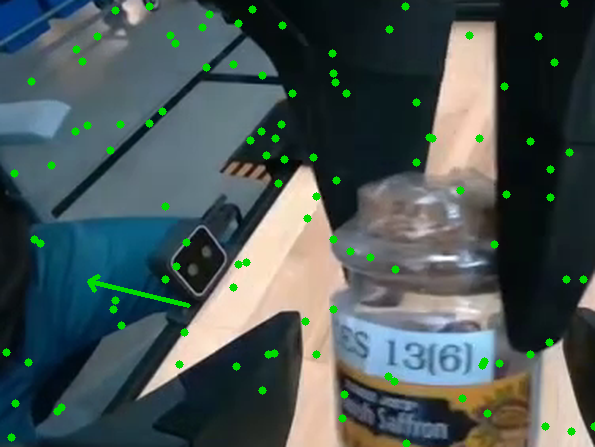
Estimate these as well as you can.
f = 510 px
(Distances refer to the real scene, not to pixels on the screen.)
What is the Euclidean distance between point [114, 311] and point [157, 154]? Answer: 4.7 feet.
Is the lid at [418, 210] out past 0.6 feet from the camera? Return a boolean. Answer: False
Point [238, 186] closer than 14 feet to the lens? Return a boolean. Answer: True
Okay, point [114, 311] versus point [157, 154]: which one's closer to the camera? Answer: Point [114, 311].
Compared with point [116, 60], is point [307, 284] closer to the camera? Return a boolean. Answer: True
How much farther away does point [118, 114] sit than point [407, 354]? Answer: 8.1 feet.
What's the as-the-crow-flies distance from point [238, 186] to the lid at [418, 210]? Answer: 6.0 feet.
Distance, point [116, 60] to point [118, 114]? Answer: 2.1 feet.
